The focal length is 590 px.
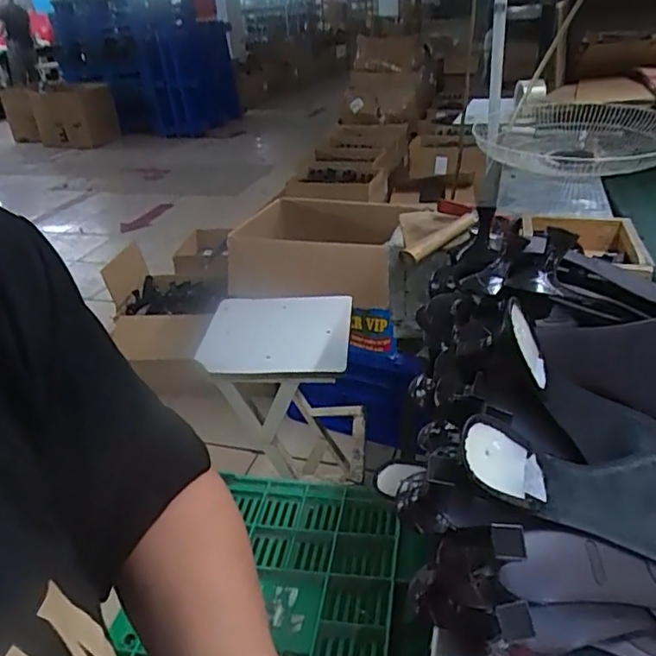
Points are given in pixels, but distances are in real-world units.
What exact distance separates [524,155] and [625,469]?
1.08 meters

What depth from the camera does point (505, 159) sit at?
53.55 inches

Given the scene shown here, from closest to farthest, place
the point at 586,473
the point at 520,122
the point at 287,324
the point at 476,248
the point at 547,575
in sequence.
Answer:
the point at 547,575 < the point at 586,473 < the point at 476,248 < the point at 287,324 < the point at 520,122

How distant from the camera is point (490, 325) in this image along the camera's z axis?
1.500ft

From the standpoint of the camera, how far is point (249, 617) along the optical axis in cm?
27.9

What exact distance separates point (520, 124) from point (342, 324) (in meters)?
0.89

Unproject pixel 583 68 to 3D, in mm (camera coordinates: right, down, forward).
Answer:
(760, -770, 1741)

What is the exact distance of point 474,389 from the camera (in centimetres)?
45.0

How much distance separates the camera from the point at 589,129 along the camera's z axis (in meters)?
1.51

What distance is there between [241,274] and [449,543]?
4.621 ft

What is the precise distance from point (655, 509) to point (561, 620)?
0.342 feet

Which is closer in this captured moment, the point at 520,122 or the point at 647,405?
the point at 647,405

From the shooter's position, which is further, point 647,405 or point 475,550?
point 647,405

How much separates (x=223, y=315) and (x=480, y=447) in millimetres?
1050

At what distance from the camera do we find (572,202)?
1.10 m

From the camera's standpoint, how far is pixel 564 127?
4.853 feet

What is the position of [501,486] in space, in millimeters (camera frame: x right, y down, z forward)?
(109, 99, 367)

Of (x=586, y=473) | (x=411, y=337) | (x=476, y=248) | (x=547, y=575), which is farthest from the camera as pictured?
(x=411, y=337)

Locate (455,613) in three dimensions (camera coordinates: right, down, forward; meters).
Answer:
(0.085, 0.190, 0.391)

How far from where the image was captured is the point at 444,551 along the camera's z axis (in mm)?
386

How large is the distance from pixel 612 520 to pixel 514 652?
106 millimetres

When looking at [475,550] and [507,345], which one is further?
[507,345]

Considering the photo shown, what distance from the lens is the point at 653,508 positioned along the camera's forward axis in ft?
1.31
